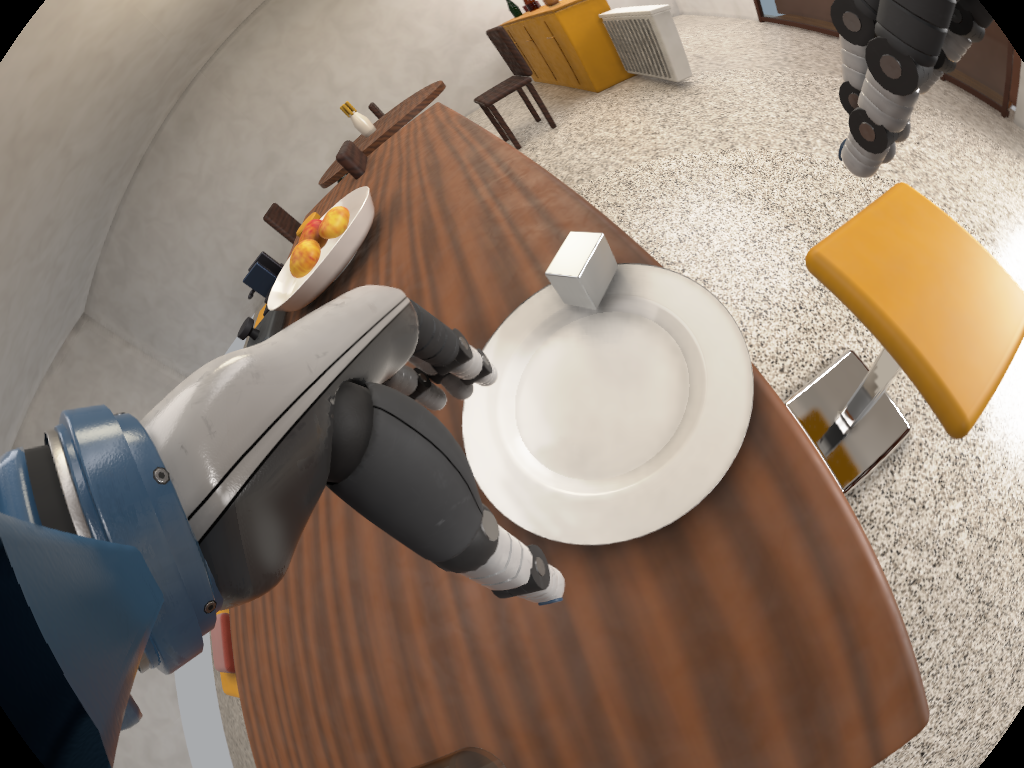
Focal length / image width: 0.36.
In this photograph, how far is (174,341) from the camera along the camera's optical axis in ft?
14.580

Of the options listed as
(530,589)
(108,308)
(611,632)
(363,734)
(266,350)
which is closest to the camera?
(266,350)

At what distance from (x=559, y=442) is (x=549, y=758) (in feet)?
0.961

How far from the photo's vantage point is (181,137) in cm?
245.5

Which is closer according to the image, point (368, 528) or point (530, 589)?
point (530, 589)

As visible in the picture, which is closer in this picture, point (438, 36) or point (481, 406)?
point (481, 406)

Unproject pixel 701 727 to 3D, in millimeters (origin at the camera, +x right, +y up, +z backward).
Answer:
(138, -250, -154)

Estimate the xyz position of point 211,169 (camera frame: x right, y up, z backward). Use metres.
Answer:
(-3.907, 2.789, -2.993)

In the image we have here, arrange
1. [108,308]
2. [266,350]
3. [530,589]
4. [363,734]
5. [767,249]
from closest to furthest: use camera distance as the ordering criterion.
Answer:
[266,350] → [530,589] → [363,734] → [767,249] → [108,308]

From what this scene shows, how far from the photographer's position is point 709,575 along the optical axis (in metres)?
0.213

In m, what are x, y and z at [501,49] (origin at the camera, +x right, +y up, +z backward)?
(-0.079, 2.521, -1.927)

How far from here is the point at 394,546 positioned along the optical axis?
0.368 m

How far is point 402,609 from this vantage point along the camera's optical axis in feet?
1.066

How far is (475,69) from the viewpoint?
3.326 meters

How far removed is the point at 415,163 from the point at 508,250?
77.2 cm

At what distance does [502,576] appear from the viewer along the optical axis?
14.0cm

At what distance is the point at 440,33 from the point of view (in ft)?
9.301

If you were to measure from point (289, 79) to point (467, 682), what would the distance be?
206.05 inches

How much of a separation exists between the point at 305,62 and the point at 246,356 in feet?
16.636

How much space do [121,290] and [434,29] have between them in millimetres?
6090

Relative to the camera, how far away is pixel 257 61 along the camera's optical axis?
7.471 ft

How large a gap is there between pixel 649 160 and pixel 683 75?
115.6cm

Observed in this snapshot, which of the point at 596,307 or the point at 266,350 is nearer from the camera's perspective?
the point at 266,350
